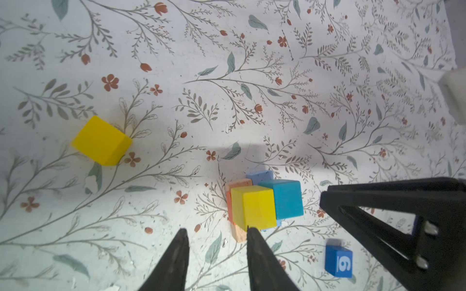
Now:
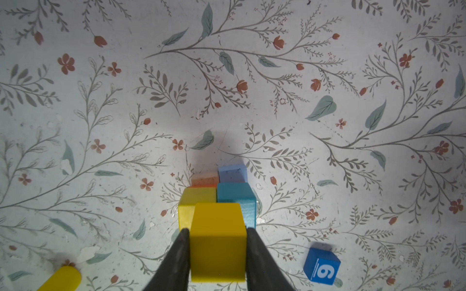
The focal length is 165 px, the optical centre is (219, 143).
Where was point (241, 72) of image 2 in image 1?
[256, 98]
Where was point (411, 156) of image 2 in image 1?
[369, 159]
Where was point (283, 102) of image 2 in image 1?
[287, 121]
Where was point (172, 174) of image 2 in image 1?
[206, 184]
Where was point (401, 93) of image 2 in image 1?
[352, 117]
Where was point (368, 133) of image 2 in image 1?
[341, 143]
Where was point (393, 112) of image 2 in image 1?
[352, 129]
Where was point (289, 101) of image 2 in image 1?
[291, 120]
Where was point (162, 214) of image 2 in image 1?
[196, 230]
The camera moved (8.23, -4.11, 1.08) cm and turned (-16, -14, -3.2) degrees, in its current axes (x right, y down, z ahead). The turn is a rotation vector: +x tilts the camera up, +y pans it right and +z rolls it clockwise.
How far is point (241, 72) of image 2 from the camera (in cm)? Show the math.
Match in image 1: (256, 98)
Lens distortion: small
Corrected for the turn = (256, 98) rotated by (16, 14, 3.2) degrees = (315, 39)
Disparity in x = 315 - 241 = 74 px
Pixels from centre = 315 - 219 = 96 px
Depth = (focal length * move right - pixels from centre * move ahead) / disparity = (165 * 8.23 - 96 * 1.08) / 74 = (1357.95 - 103.68) / 74 = 1254.27 / 74 = 16.9 cm
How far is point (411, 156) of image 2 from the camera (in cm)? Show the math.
Match in image 1: (369, 159)
Lens distortion: small
Corrected for the turn = (369, 159) rotated by (16, 14, 3.2) degrees = (467, 123)
Disparity in x = 467 - 411 = 56 px
Pixels from centre = 467 - 219 = 248 px
Depth = (focal length * move right - pixels from centre * move ahead) / disparity = (165 * 8.23 - 248 * 1.08) / 56 = (1357.95 - 267.84) / 56 = 1090.11 / 56 = 19.5 cm
